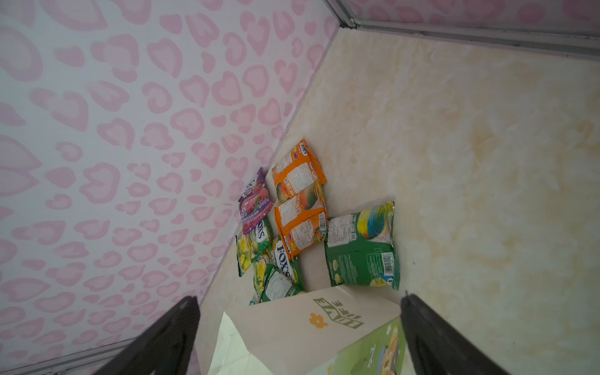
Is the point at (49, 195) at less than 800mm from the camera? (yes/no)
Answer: yes
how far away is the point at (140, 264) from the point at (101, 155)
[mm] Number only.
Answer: 337
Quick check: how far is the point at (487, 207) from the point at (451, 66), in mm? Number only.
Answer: 222
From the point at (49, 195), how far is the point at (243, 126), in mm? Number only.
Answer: 432
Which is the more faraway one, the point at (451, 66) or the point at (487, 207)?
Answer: point at (451, 66)
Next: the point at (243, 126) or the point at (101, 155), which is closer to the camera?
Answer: point at (101, 155)
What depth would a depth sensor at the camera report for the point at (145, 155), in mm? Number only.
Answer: 491
